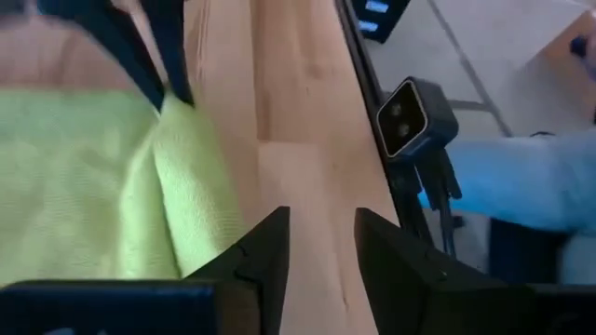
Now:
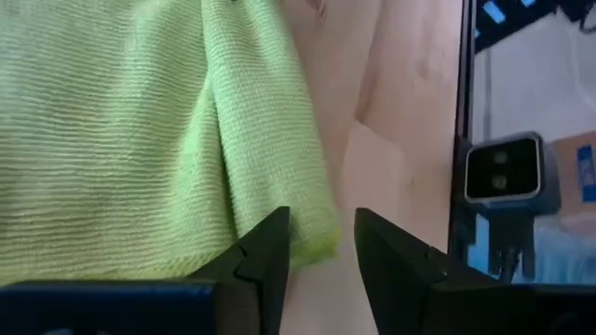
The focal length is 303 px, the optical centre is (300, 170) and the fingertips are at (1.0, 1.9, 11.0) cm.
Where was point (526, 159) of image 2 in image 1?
[412, 101]
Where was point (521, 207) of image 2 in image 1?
[428, 142]
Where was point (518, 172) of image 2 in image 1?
[411, 114]
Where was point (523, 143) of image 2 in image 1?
[405, 89]
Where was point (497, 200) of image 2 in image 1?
[408, 145]
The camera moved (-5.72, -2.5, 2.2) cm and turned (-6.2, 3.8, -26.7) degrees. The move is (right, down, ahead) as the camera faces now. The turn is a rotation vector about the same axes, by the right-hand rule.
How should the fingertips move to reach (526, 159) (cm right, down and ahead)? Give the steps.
Same point in image 1: (412, 101)
Lens distortion: small
Corrected for the turn = (412, 101) rotated by (6.2, -3.8, 26.7) degrees = (419, 123)
Disparity in x = 419 - 526 = -107 px
Pixels from centre = 419 - 300 = 119 px
Depth = (focal length * move right - pixels from centre * move ahead) / disparity = (303 * (-5.72) - 119 * 2.2) / (-107) = (-1733.16 - 261.8) / (-107) = -1994.96 / (-107) = 18.6 cm
Right of the camera: about 14.1 cm
Down from the camera: about -0.7 cm
From the fingertips = (right, down, depth) - fingertips = (14.1, -0.7, 18.6) - (1.0, 1.9, 11.0) = (13.1, -2.6, 7.6) cm
Between the fingers? no
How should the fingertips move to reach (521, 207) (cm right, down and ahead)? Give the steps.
Same point in image 1: (428, 142)
Lens distortion: small
Corrected for the turn = (428, 142) rotated by (6.2, -3.8, 26.7) degrees = (413, 166)
Disparity in x = 413 - 521 = -108 px
Pixels from centre = 413 - 300 = 113 px
Depth = (focal length * move right - pixels from centre * move ahead) / disparity = (303 * (-5.72) - 113 * 2.2) / (-108) = (-1733.16 - 248.6) / (-108) = -1981.76 / (-108) = 18.3 cm
Right of the camera: about 13.5 cm
Down from the camera: about 2.3 cm
From the fingertips = (right, down, depth) - fingertips = (13.5, 2.3, 18.3) - (1.0, 1.9, 11.0) = (12.5, 0.4, 7.3) cm
Between the fingers? no
